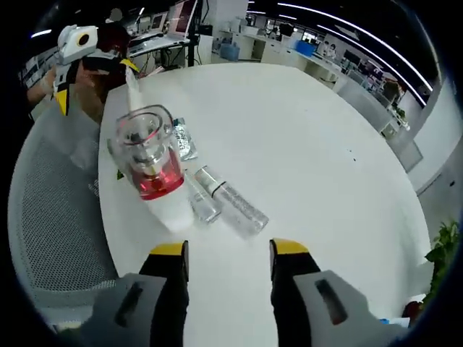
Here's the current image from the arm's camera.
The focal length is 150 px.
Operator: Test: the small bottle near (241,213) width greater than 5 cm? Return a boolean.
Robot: False
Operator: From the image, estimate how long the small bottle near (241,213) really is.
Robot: 12.4 cm.
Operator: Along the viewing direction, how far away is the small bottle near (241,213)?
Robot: 19.5 cm.
